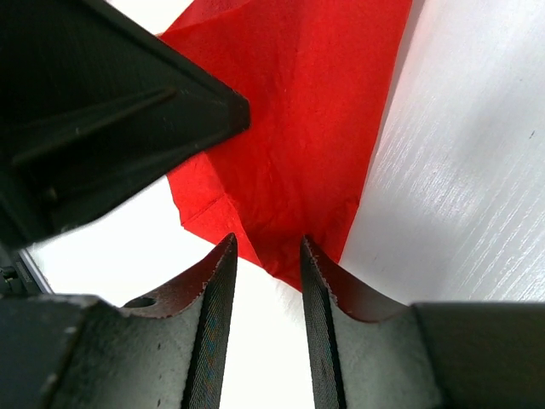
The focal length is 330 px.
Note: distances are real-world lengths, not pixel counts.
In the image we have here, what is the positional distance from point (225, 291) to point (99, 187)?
53 mm

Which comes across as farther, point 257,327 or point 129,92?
point 257,327

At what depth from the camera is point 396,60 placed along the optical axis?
0.13 metres

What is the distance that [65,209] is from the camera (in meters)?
0.09

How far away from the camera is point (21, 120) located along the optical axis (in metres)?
0.08

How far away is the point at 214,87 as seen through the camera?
4.33 inches

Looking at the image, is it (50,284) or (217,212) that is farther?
(50,284)

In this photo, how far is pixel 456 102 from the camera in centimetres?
11.6

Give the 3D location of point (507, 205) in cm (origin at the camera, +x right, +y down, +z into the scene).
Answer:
(7.7, 0.1, 10.9)

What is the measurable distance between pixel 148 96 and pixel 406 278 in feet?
0.36

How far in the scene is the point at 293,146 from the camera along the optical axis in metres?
0.15

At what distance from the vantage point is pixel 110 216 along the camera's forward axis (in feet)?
0.81

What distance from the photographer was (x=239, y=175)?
159 millimetres

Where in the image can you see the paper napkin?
[298, 145]

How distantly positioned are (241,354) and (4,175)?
0.14 meters

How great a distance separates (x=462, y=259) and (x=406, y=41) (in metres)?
0.08

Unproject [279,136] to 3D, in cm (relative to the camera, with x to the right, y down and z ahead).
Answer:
(0.3, -3.0, 14.9)

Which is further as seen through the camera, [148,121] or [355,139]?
[355,139]
